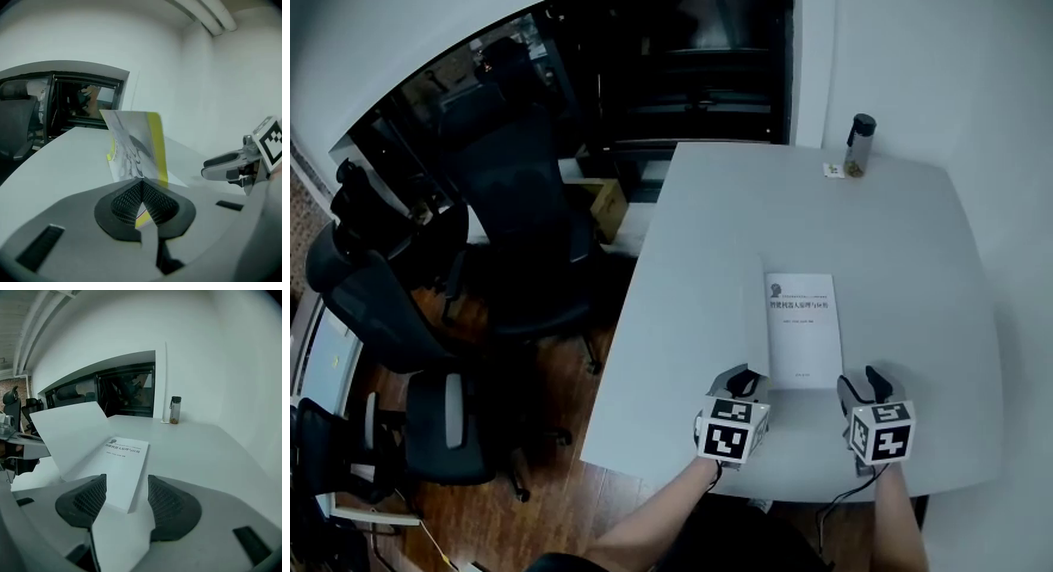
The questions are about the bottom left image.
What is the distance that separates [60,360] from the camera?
88.8 centimetres

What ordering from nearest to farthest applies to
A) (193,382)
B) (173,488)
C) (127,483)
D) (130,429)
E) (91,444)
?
1. (173,488)
2. (127,483)
3. (91,444)
4. (130,429)
5. (193,382)

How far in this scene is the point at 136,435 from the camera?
0.441 meters

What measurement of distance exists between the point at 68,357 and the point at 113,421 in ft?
4.426

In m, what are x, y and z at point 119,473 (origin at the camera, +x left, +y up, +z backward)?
(0.054, -0.111, -0.211)

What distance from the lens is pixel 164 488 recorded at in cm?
7.9

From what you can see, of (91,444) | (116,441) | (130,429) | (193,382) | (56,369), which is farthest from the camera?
(56,369)

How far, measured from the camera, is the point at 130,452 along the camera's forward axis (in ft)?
0.982

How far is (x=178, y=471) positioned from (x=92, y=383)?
5.428 feet

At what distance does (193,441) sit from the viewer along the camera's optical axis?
0.392m

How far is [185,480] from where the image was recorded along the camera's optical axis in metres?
0.199

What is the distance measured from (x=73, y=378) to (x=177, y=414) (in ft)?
5.704

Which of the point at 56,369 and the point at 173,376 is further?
the point at 56,369

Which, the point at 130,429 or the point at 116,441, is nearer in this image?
the point at 116,441

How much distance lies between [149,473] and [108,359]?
3.461 feet

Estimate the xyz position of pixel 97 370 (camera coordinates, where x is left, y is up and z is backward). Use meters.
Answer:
(0.595, 0.882, -1.038)

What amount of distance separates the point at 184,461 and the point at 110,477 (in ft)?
0.746

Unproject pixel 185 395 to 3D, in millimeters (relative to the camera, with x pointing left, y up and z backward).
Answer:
(-372, 295, -694)

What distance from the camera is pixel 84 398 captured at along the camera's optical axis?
0.924m

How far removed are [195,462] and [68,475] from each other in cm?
37.8

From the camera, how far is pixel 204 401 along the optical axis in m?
0.656

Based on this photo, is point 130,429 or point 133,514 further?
point 130,429

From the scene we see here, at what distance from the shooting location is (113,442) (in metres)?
0.356
